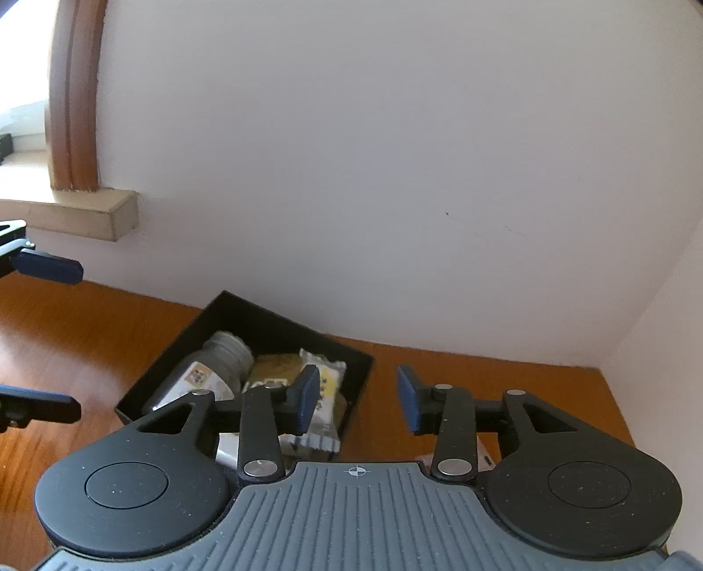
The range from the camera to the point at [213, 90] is 0.175 m.
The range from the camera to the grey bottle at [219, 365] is 0.196 m.
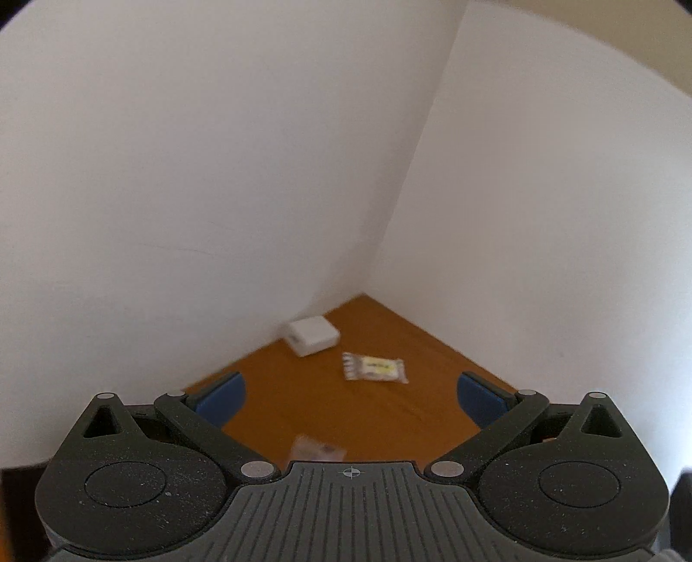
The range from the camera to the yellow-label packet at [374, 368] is 0.365 m.
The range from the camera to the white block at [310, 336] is 0.347 m.
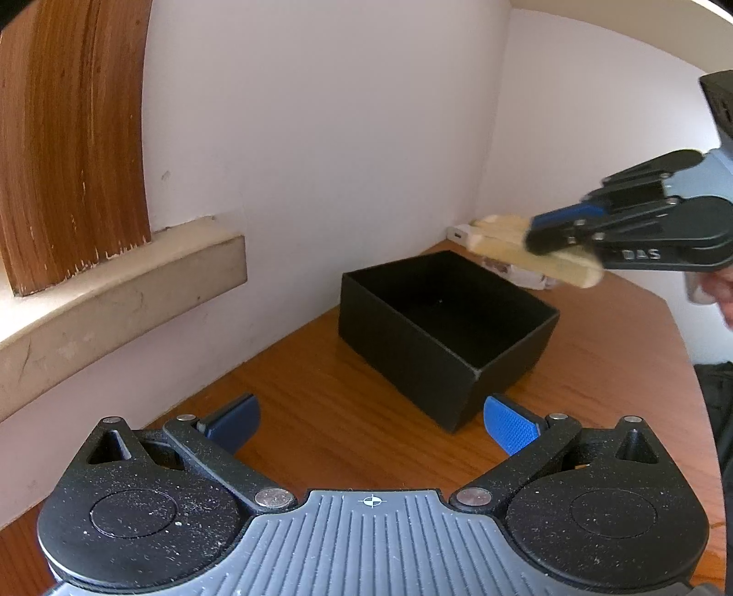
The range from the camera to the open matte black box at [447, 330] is 0.330 m.
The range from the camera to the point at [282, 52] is 0.155 m.
